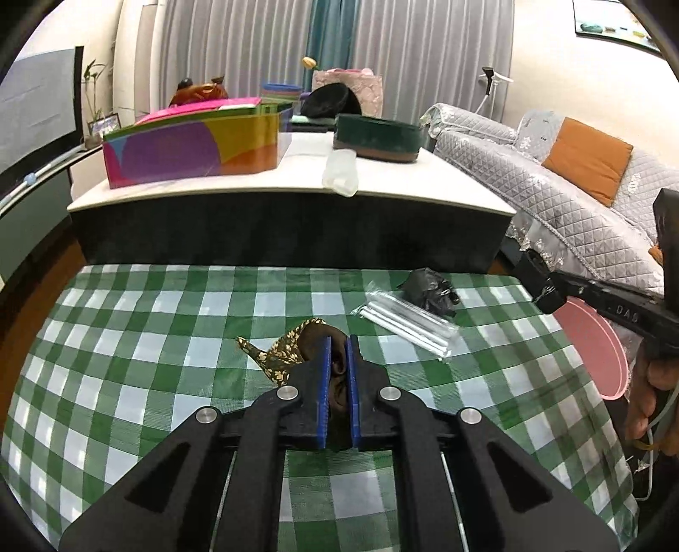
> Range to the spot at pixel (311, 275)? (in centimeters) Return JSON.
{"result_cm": 29}
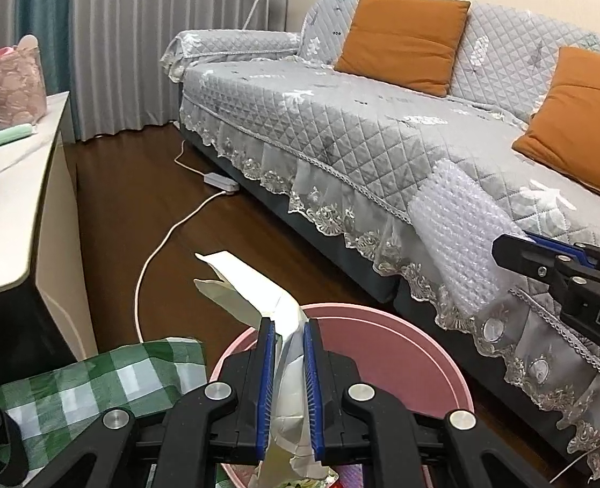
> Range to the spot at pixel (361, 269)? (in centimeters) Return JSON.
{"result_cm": 71}
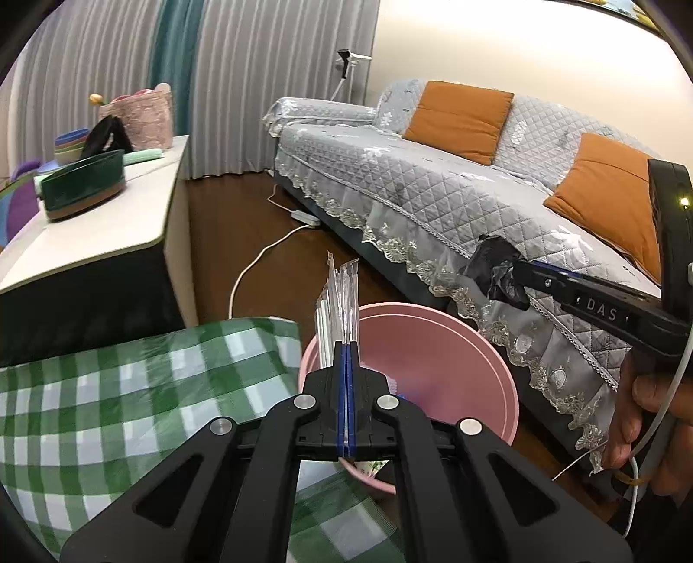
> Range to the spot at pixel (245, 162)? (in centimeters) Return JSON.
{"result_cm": 183}
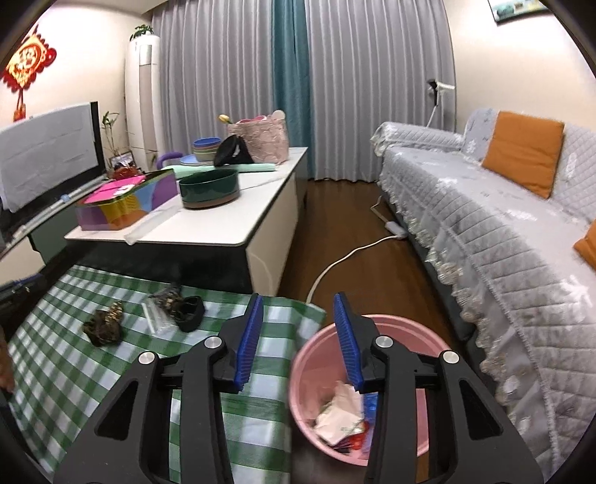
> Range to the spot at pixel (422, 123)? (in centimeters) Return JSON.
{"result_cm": 171}
